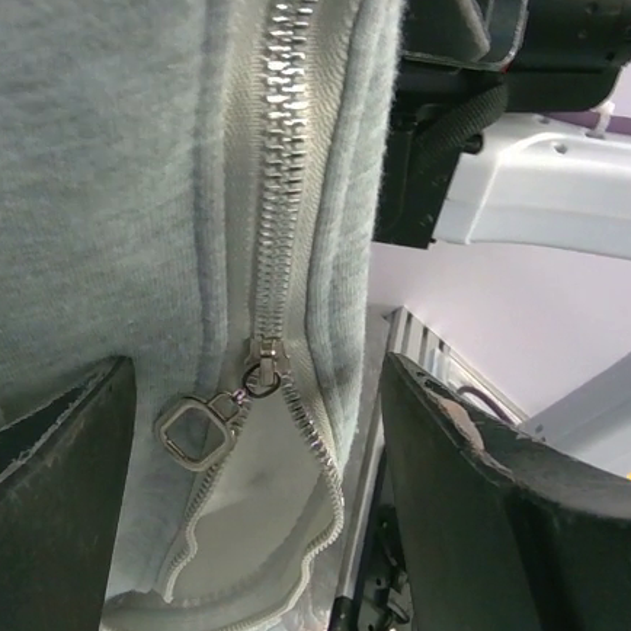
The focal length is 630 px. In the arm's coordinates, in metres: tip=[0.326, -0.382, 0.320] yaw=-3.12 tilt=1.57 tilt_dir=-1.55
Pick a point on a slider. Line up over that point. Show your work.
Slider: at (263, 365)
Going straight down, the gripper lands at: (256, 366)
Gap right in the picture: about -0.005 m
Gap up in the picture: about -0.007 m
Picture right, in the arm's axes = (cos(yaw), sin(yaw)) = (cos(-3.12), sin(-3.12)) = (-1.000, -0.022)
Picture up, in the arm's axes = (-sin(yaw), cos(yaw)) = (0.022, -1.000)
Move = gap right * picture right + gap up * picture up = -0.005 * (-1.000, -0.022) + (-0.007) * (0.022, -1.000) = (0.005, 0.007) m
Target = tip + move = (0.326, -0.382) + (0.005, 0.007) = (0.331, -0.375) m
Length of the move = sqrt(0.005^2 + 0.007^2) = 0.009 m
Lined up to begin with (within 0.02 m)? 0.009 < 0.02, so yes
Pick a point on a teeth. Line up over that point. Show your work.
Teeth: at (287, 128)
Going straight down, the gripper lands at: (256, 366)
Gap right in the picture: about -0.032 m, ignoring height (the point only appears right of the landing spot because of the viewpoint)
Gap up in the picture: about 0.006 m
Picture right, in the arm's axes = (cos(yaw), sin(yaw)) = (cos(-3.12), sin(-3.12)) = (-1.000, -0.022)
Picture up, in the arm's axes = (-sin(yaw), cos(yaw)) = (0.022, -1.000)
Move = gap right * picture right + gap up * picture up = -0.032 * (-1.000, -0.022) + 0.006 * (0.022, -1.000) = (0.032, -0.005) m
Target = tip + move = (0.326, -0.382) + (0.032, -0.005) = (0.358, -0.387) m
Length of the move = sqrt(0.032^2 + (-0.005)^2) = 0.032 m
Lined up to begin with (within 0.02 m)? 0.032 >= 0.02, so no
